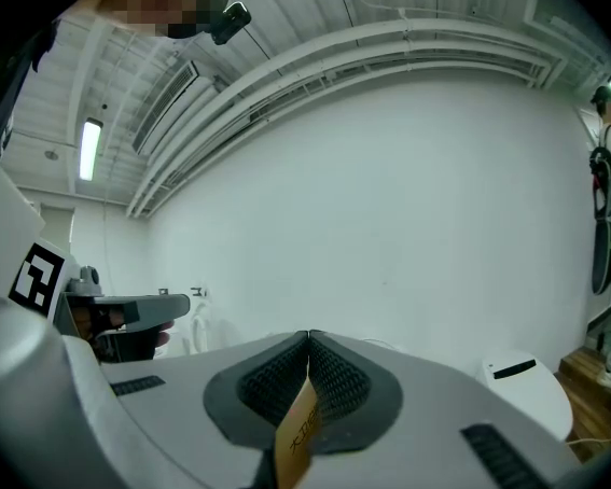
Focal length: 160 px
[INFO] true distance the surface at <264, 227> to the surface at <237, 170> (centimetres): 73.6
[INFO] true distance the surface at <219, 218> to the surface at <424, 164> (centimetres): 175.5
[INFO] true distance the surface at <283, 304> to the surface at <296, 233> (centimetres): 51.5
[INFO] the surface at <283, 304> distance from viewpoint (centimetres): 111.7
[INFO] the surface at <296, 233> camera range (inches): 44.4
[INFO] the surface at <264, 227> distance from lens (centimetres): 125.2
